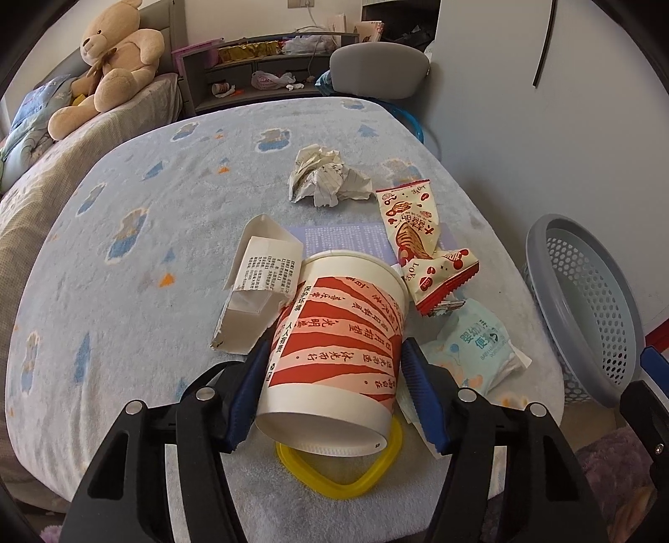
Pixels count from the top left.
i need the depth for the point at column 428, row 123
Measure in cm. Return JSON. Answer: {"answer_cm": 78.5}
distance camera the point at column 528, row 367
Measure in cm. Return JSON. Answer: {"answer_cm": 16.2}
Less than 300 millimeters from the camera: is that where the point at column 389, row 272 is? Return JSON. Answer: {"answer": true}
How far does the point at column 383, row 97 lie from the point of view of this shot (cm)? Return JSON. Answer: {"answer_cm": 73.7}
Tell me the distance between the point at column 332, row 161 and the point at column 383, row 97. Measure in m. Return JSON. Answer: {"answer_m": 0.766}
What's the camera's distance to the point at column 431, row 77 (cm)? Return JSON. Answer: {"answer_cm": 65.9}
